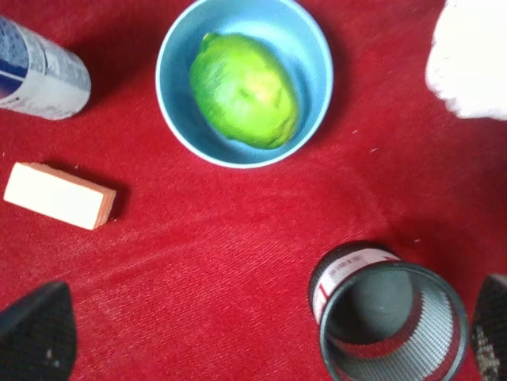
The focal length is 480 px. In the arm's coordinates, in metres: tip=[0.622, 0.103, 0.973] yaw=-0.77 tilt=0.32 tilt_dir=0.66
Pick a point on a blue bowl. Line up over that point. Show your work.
Blue bowl: pixel (279, 23)
Going straight down, the gripper lands at: (246, 205)
Offset right in the image ~ 0.025 m
Offset up in the image ~ 0.130 m
Image right, in the arm's axes = (cos(yaw), sin(yaw)) = (cos(-0.77), sin(-0.77)) = (0.718, -0.696)
Image up, in the arm's axes = (-sin(yaw), cos(yaw)) = (0.696, 0.718)
Move = offset right * image right + offset up * image up = 0.025 * (0.718, -0.696) + 0.130 * (0.696, 0.718) = (0.108, 0.076) m
Goal = tip + move = (0.622, 0.103) + (0.108, 0.076) = (0.730, 0.179) m
Length of the move = sqrt(0.108**2 + 0.076**2) = 0.132 m
Lined up already (within 0.02 m)? 0.132 >= 0.02, so no
